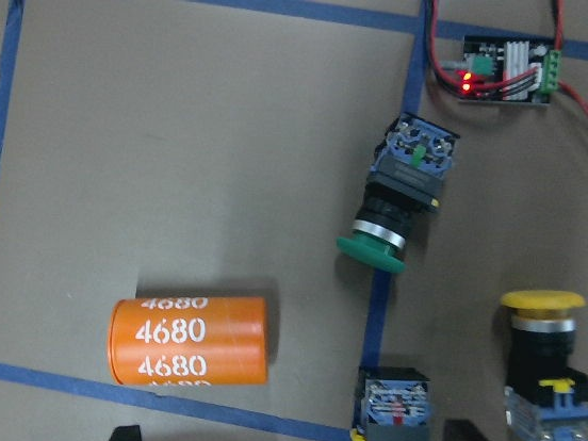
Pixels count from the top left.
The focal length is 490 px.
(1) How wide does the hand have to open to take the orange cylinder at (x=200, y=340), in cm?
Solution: About 4.5 cm, judging by the image.
